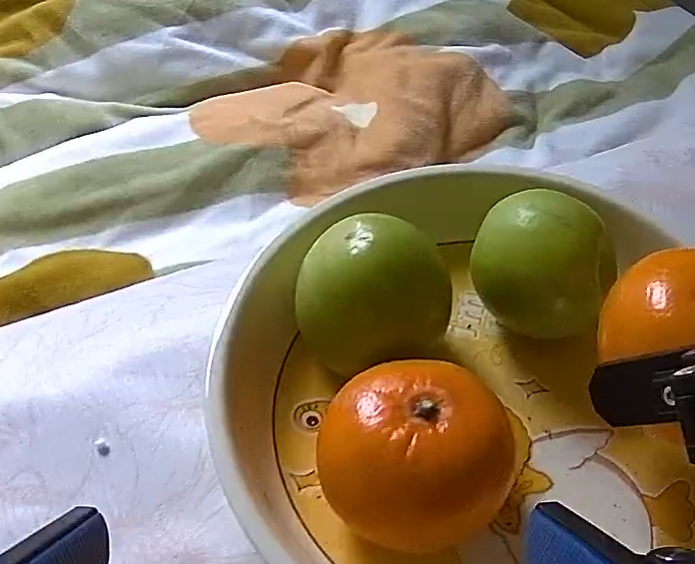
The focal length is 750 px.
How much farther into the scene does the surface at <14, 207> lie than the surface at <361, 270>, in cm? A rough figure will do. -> I'd say 34 centimetres.
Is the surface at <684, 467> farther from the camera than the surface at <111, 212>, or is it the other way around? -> The surface at <111, 212> is further.
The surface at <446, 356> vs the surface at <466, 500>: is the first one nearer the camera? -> no
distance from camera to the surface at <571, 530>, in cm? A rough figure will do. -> Around 12 centimetres.
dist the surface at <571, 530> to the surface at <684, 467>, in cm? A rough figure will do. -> Around 14 centimetres.
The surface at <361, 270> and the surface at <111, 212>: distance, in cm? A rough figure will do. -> Straight line: 39 centimetres.
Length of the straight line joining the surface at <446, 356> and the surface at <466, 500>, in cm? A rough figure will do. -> Around 8 centimetres, point to point.
